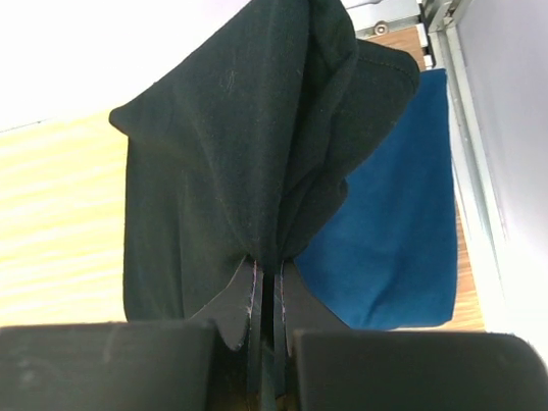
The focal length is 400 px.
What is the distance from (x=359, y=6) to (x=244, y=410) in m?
0.373

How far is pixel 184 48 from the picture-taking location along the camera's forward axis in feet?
1.198

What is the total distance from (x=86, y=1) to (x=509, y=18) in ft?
0.954

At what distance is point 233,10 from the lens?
12.92 inches

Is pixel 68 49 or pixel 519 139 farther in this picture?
pixel 68 49

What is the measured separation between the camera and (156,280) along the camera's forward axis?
0.308 meters

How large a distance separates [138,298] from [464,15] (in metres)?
0.365

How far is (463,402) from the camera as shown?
30 millimetres

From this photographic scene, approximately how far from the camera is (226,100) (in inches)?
6.26

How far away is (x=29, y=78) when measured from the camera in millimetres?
357

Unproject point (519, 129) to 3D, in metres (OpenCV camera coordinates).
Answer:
(0.178, -0.055, 0.285)

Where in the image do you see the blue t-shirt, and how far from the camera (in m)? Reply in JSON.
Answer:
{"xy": [394, 236], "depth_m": 0.315}

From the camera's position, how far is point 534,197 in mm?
284

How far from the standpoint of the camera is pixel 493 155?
1.087ft

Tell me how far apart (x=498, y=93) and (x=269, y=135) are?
0.252 m

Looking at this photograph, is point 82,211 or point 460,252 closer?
point 460,252

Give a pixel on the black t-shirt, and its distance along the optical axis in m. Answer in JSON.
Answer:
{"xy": [220, 174], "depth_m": 0.148}

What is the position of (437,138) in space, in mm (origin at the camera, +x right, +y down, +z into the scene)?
(127, -53, 311)

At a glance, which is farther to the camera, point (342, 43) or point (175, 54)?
point (175, 54)
